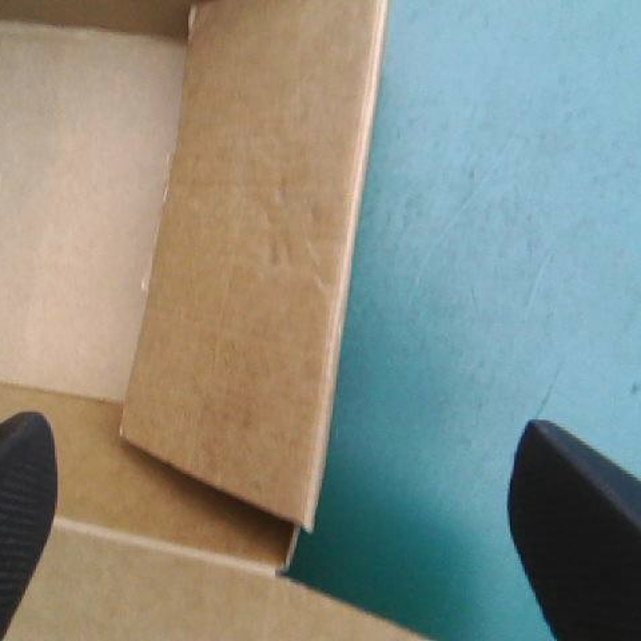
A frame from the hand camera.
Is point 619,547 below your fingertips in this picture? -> yes
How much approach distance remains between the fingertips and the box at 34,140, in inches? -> about 8.6 inches
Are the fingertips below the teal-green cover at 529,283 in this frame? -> yes
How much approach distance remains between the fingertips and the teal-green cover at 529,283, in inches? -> about 6.6 inches
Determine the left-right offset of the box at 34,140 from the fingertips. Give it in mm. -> left 118 millimeters
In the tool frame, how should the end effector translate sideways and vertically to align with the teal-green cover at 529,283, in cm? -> right 10.8 centimeters; down 2.6 centimeters
